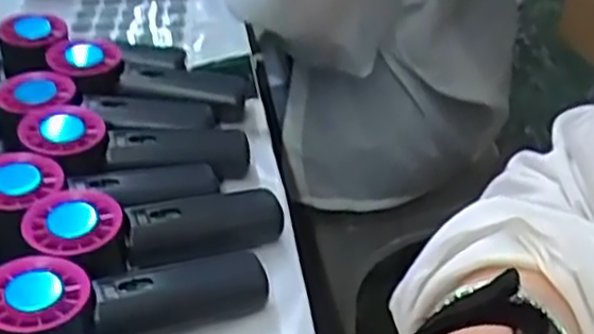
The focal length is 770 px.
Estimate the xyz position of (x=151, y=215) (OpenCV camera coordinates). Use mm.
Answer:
(-90, 30, 472)

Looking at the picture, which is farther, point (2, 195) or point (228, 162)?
point (228, 162)

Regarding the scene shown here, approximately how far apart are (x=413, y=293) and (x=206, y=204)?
0.607 ft

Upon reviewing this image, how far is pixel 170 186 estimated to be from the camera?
1.620 feet

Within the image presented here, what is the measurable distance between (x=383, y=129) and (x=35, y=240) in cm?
45.9

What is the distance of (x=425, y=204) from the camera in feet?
3.122

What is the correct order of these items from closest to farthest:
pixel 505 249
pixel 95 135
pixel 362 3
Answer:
pixel 505 249 < pixel 95 135 < pixel 362 3

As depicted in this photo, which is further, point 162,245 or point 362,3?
point 362,3

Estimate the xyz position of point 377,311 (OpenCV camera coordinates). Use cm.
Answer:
(11.0, 19.7, 104.9)

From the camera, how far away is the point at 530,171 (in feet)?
1.246

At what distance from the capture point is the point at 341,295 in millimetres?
1036

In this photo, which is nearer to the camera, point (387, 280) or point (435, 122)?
point (435, 122)

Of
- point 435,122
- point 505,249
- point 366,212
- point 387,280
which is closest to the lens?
point 505,249

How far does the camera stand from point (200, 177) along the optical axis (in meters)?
0.511

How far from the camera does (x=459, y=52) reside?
30.57 inches

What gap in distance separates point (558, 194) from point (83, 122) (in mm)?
322

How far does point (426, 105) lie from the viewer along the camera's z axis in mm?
805

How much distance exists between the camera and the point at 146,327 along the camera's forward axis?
0.426m

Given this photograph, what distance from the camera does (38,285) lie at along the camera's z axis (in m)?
0.403

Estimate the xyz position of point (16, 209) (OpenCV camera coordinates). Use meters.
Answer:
(-0.171, 0.026, 0.460)

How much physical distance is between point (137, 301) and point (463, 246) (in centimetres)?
19.0

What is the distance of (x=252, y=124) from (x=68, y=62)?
15.1cm

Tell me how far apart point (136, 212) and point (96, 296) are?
7.3 centimetres
